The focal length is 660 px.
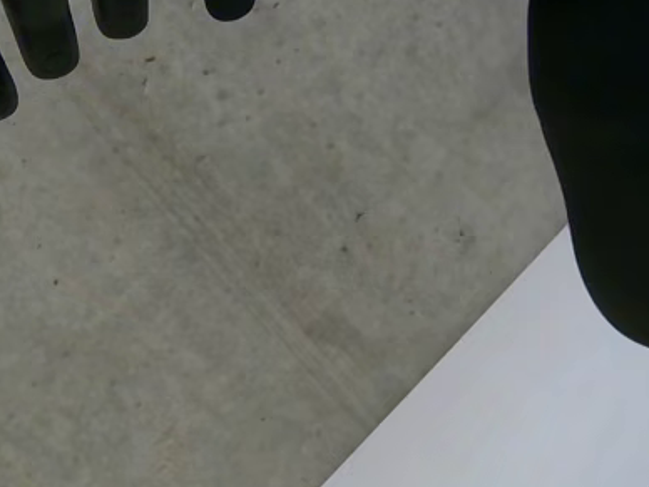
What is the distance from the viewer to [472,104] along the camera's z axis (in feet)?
2.492

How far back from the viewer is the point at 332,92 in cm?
70.5

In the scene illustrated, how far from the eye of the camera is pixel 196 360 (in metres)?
0.620

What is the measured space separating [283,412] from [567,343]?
0.267m

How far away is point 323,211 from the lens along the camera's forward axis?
26.93 inches

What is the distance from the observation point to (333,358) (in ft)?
2.183

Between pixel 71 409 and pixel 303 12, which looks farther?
pixel 303 12

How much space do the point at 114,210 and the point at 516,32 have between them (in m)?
0.502

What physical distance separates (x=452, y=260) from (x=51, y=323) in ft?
1.369

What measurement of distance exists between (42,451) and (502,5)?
0.688 metres

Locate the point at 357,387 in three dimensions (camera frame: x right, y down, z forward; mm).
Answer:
(32, 146, 669)

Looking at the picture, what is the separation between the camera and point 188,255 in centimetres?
63.1

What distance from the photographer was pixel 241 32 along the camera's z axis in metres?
0.682

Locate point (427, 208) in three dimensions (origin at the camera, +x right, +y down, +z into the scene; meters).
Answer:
(0.108, -0.037, 0.724)

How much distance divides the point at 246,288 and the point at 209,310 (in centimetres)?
4.3

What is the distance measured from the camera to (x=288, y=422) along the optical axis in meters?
0.641

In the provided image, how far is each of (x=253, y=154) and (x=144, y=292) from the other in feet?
0.581

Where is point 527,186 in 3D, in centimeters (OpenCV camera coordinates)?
(22.5, -6.3, 76.8)

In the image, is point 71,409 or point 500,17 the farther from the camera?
point 500,17

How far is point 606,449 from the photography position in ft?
1.301
